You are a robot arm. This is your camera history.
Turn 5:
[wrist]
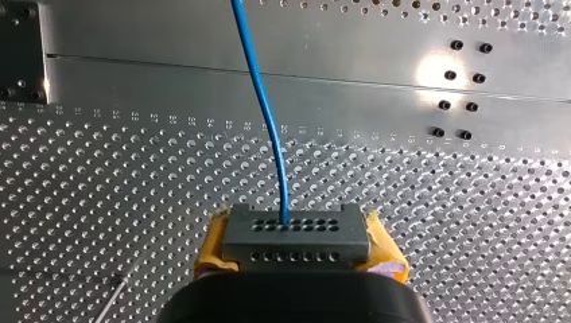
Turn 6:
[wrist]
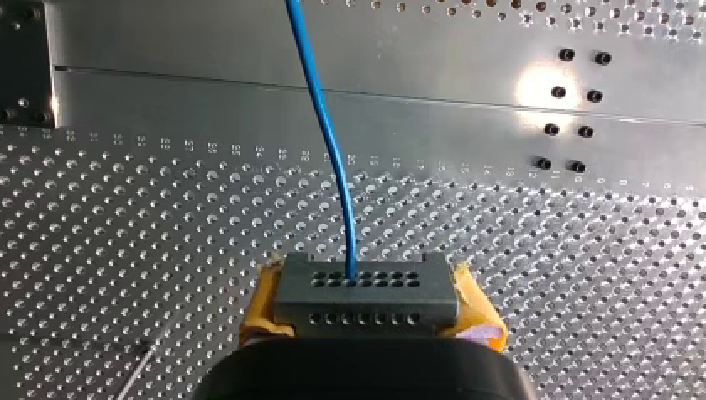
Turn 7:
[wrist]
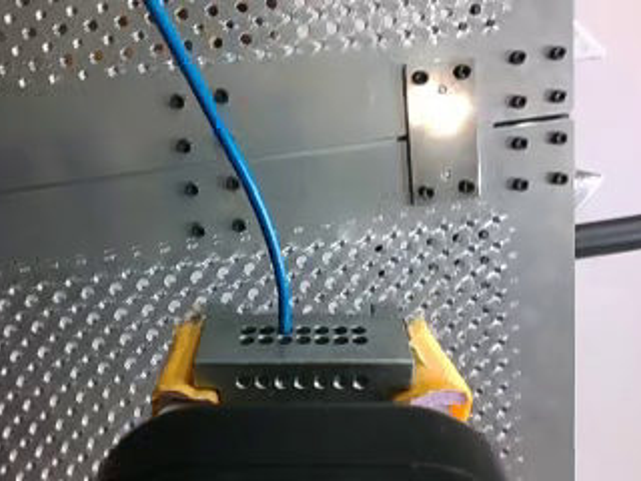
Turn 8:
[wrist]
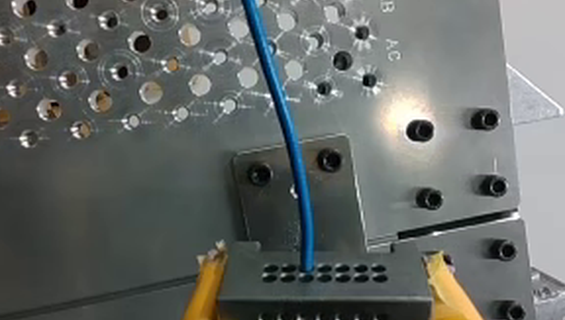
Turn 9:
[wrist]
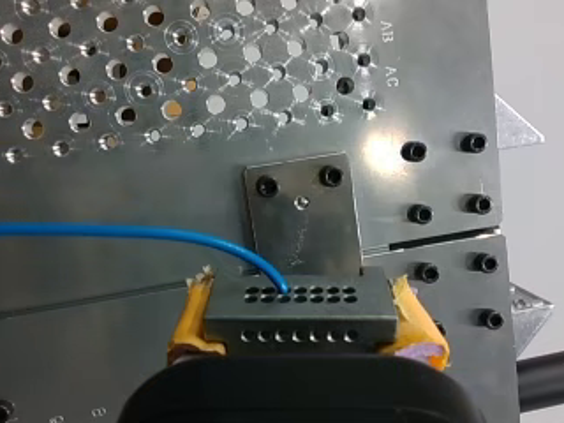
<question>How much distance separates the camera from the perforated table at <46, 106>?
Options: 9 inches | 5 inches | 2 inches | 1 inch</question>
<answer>9 inches</answer>
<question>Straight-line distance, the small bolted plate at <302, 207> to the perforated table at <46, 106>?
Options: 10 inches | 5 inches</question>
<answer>5 inches</answer>
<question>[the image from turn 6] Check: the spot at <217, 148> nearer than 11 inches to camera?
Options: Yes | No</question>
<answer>No</answer>
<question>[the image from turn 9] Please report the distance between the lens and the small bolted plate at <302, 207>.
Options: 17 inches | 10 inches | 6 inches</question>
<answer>10 inches</answer>
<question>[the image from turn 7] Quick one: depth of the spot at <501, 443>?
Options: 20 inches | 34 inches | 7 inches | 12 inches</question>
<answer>20 inches</answer>
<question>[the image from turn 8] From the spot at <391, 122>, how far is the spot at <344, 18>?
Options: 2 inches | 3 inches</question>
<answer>2 inches</answer>
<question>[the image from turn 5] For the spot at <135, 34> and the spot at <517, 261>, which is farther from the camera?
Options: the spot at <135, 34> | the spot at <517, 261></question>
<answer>the spot at <517, 261></answer>
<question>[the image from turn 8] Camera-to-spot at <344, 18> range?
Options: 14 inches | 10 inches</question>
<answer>10 inches</answer>
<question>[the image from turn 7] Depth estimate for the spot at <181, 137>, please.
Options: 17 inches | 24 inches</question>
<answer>17 inches</answer>
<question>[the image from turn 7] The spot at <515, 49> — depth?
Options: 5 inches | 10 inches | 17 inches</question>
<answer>17 inches</answer>
